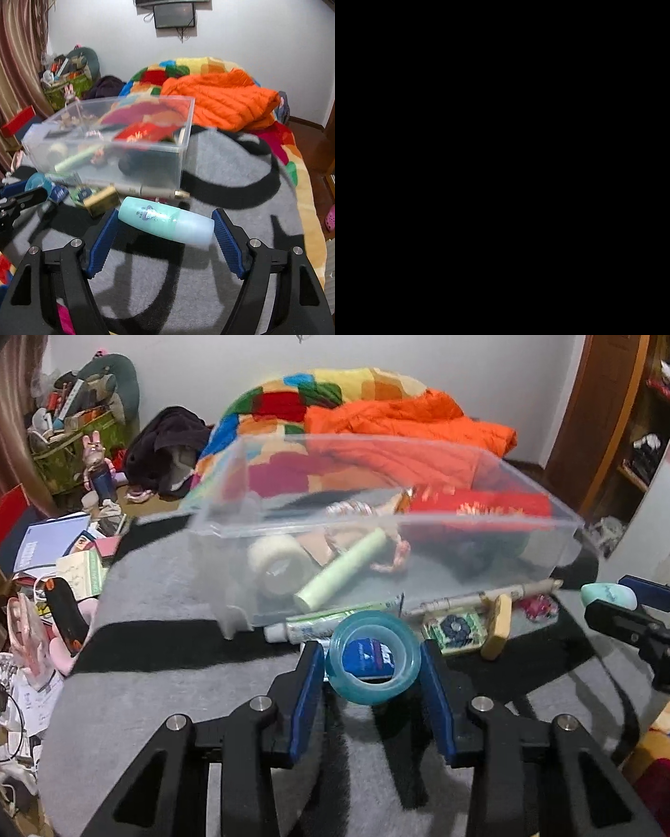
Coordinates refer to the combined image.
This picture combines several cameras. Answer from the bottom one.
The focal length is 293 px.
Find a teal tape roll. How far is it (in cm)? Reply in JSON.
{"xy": [373, 692], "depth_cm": 10.7}
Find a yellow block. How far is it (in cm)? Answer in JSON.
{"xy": [498, 625], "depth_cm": 16.1}
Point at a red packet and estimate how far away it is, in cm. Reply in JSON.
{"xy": [477, 506], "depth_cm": 22.7}
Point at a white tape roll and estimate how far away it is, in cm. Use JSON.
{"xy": [278, 563], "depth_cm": 13.7}
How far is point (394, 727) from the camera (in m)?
0.131
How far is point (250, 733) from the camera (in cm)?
6.2
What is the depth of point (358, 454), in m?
0.263
